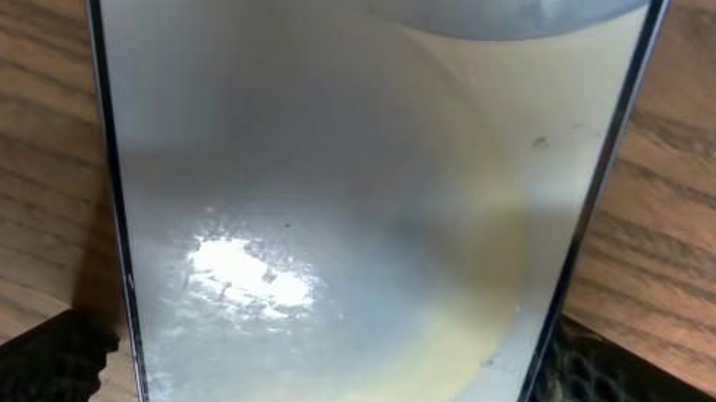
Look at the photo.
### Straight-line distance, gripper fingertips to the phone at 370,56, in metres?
It's 0.056 metres.

